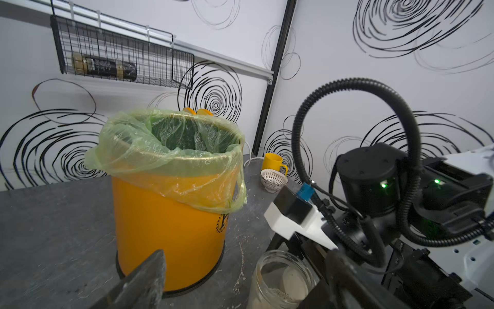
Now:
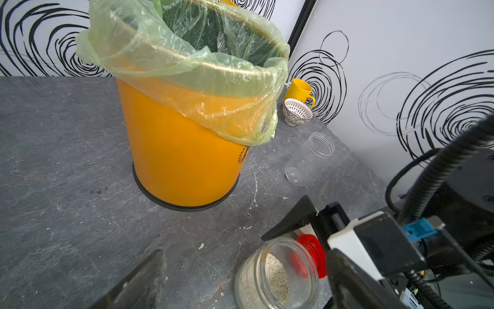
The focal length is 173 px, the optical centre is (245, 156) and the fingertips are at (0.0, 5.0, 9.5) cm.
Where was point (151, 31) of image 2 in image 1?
[140, 144]
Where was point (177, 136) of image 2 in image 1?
[159, 214]
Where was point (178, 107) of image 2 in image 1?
[158, 190]
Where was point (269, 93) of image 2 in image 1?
[226, 169]
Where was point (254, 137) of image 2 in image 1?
[226, 205]
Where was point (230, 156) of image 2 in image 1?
[208, 226]
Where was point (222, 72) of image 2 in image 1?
[189, 161]
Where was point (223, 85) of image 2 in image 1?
[191, 169]
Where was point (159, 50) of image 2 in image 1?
[145, 154]
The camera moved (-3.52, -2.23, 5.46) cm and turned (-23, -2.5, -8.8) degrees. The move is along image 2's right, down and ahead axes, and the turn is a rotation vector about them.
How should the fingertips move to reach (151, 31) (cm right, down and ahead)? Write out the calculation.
Same point in image 1: (140, 144)
Lens distortion: small, but non-square pixels can throw off triangulation
Depth ≈ 14.0 cm
Right of the camera ≈ -7.6 cm
Down from the camera ≈ -9.5 cm
From the fingertips = (right, down, depth) - fingertips = (-7.6, -9.5, 14.0) - (0.0, 5.0, 9.5) = (-7.6, -14.5, 4.5) cm
Is that point where the fingertips would close? no
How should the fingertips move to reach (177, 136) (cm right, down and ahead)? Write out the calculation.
Same point in image 1: (159, 214)
Lens distortion: small
Without the rotation = (159, 214) rotated by (23, 2.5, 8.8) degrees = (169, 130)
Shift in x = 169 - 177 = -8 px, too small to triangulate
Depth ≈ 20.5 cm
Right of the camera ≈ -8.0 cm
Down from the camera ≈ -2.2 cm
From the fingertips = (right, down, depth) - fingertips = (-8.0, -2.2, 20.5) - (0.0, 5.0, 9.5) = (-8.0, -7.2, 11.0) cm
Is that point where the fingertips would close? no
